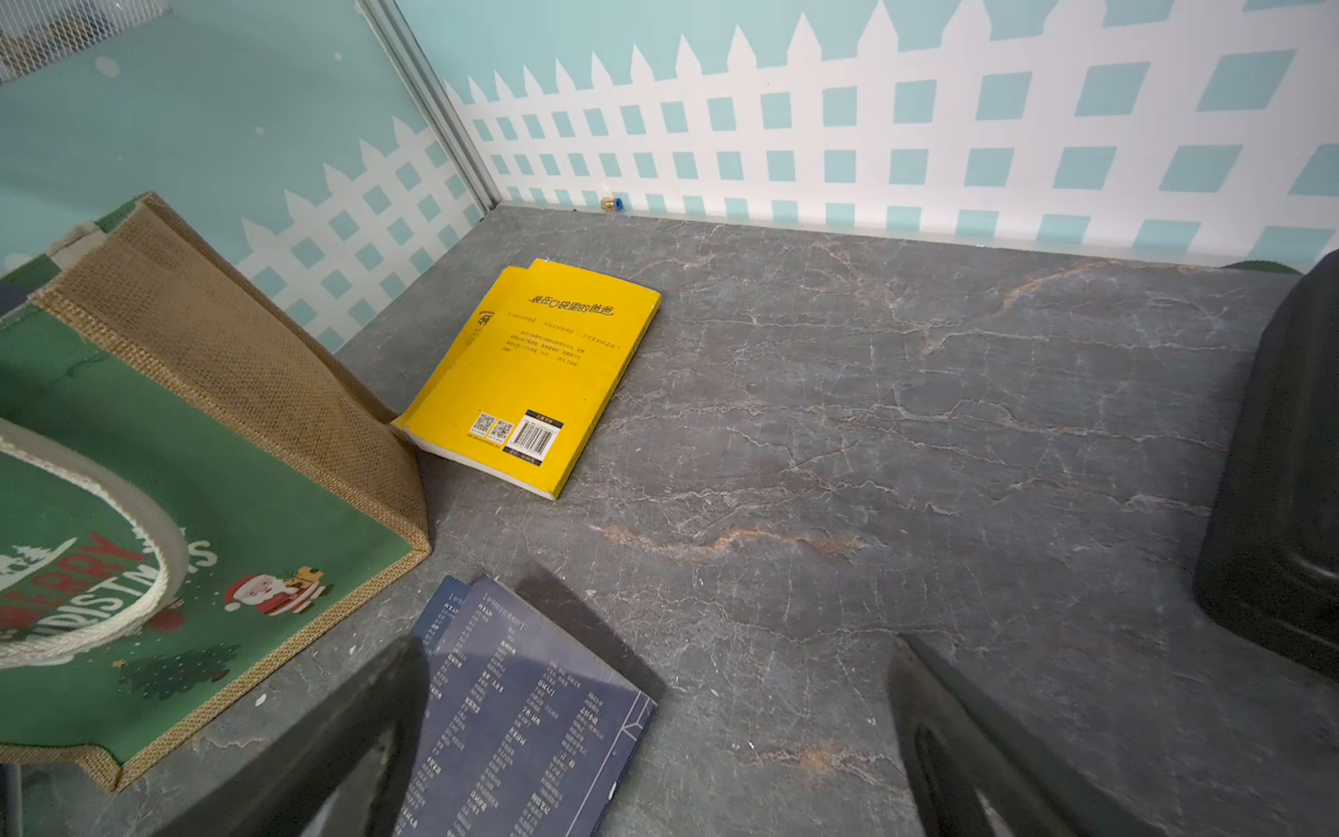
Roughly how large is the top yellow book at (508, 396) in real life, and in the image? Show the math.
Actual span ≈ 20.9 cm
Opposite edges: (472, 466), (576, 269)
Apparent span = √((576 − 472)² + (466 − 269)²) = 223 px
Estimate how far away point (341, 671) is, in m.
0.326
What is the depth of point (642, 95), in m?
0.519
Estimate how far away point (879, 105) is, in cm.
39.8
